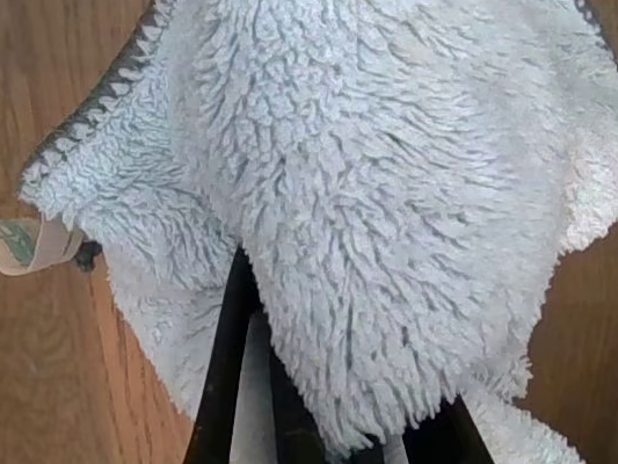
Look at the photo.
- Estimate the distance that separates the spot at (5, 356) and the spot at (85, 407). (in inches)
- 2.6 inches
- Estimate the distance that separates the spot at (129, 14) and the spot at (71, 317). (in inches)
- 7.7 inches
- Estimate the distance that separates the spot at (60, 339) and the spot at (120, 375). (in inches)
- 1.8 inches
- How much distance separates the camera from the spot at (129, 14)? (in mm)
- 427 millimeters
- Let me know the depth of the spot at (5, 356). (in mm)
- 492 millimeters
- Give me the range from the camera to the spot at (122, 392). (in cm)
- 50.6 centimeters
